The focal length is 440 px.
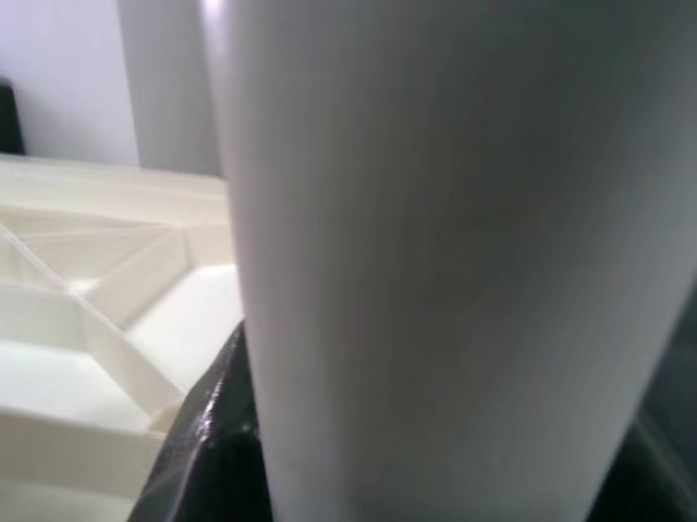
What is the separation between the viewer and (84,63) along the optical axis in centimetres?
75.1

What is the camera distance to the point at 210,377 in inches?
2.54

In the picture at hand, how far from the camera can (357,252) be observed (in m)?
0.048

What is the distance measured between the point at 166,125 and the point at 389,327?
88.8 cm

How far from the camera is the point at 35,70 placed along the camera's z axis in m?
0.773

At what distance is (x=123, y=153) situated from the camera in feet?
2.571

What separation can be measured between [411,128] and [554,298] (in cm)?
2.4

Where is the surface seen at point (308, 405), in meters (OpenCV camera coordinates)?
(-0.005, 0.020, 0.058)

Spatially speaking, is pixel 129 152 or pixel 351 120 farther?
pixel 129 152

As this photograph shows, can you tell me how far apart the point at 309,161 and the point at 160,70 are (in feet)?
2.896

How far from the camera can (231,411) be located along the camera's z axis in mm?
61

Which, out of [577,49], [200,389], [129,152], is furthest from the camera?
[129,152]

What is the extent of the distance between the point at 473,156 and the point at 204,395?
0.158 ft

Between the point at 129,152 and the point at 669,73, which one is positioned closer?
the point at 669,73

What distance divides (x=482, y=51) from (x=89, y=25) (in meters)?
0.899

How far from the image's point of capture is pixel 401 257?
4.7 cm

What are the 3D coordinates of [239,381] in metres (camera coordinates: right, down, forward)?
(-0.016, 0.018, 0.064)

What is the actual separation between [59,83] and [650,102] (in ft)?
3.106

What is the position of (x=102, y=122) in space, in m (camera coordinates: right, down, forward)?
(-0.430, -0.232, 0.772)

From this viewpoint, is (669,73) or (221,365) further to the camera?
(221,365)

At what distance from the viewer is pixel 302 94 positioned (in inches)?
1.75

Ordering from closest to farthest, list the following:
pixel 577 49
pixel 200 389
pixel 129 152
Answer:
pixel 577 49 < pixel 200 389 < pixel 129 152

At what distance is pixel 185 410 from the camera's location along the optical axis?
0.063 meters
